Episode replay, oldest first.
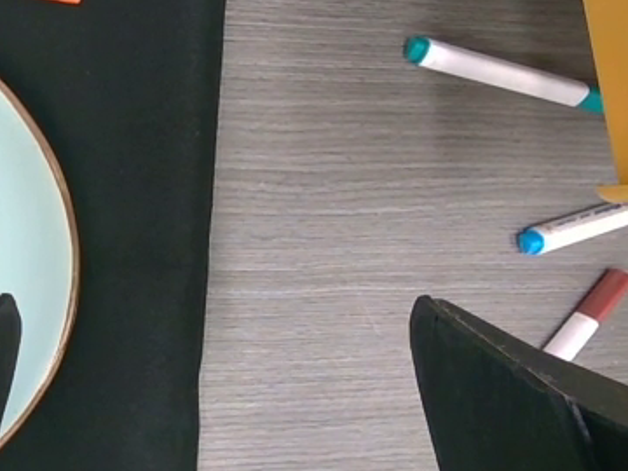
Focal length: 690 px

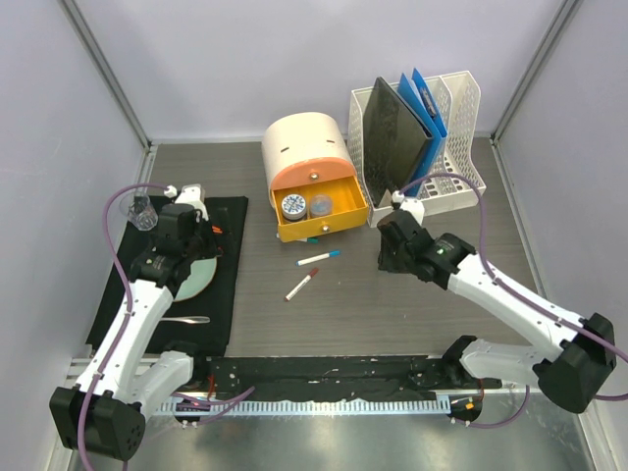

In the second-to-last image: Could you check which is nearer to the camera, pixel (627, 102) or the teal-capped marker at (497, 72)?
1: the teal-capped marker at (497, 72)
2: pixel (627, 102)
2
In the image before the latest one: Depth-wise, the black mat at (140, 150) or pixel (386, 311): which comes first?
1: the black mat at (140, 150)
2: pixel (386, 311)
1
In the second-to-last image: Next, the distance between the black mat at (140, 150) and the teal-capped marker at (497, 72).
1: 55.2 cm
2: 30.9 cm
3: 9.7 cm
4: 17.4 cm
4
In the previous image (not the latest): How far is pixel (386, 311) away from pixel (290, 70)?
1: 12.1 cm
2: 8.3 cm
1
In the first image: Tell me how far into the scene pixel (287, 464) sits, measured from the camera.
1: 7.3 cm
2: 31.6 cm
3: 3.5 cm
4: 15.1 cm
2
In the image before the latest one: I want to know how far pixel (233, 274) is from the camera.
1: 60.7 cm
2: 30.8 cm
2
